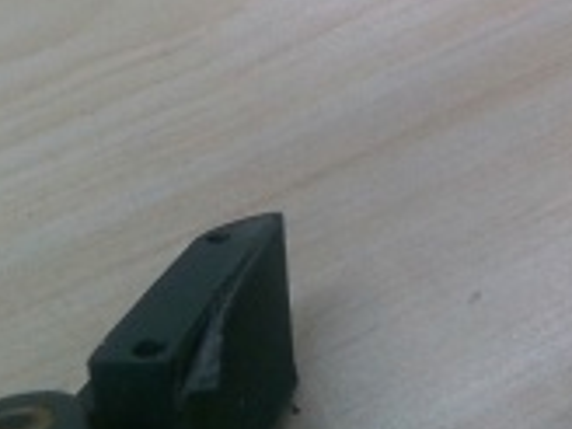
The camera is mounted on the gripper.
3D distance between the spot at (521, 273) and the spot at (458, 95) (centimeters) ... 3.7
Euclidean distance the spot at (252, 221) to the spot at (469, 245) (centimeters) ... 4.0
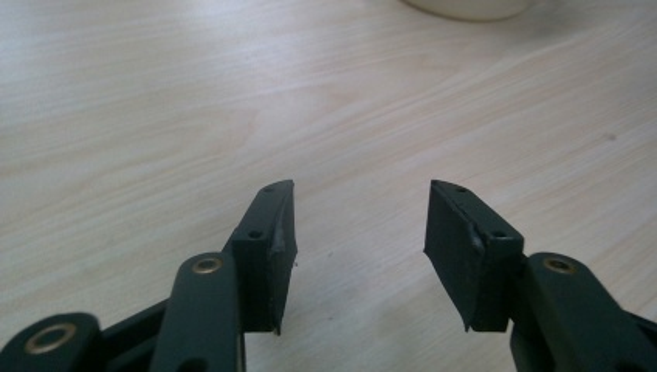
3D distance between the spot at (431, 357) and the spot at (498, 127) (centimeters) ... 13.6
Euclidean distance the spot at (220, 273) to the spot at (600, 165) (centimeters) ... 20.8
